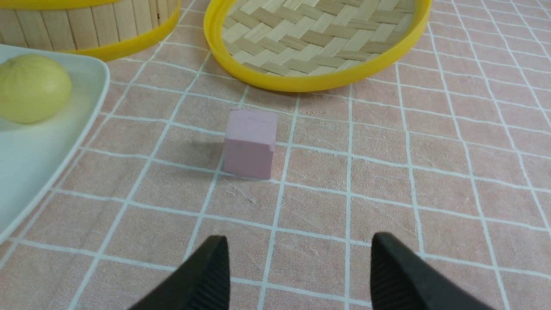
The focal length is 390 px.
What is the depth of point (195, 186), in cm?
27.1
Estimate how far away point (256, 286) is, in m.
0.23
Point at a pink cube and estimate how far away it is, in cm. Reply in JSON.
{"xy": [249, 141], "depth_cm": 25.9}
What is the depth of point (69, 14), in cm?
32.5
